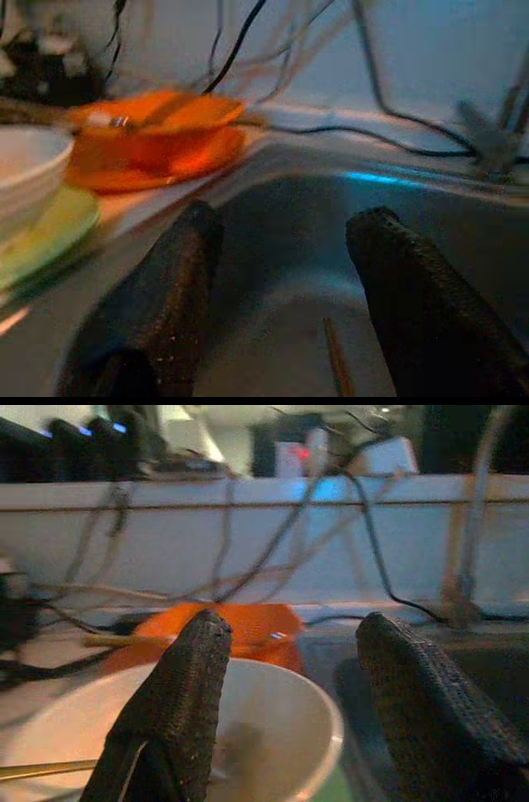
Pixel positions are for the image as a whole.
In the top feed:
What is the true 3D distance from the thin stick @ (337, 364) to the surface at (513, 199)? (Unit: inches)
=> ~9.4 in
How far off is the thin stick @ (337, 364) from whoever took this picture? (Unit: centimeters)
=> About 34.4 cm.
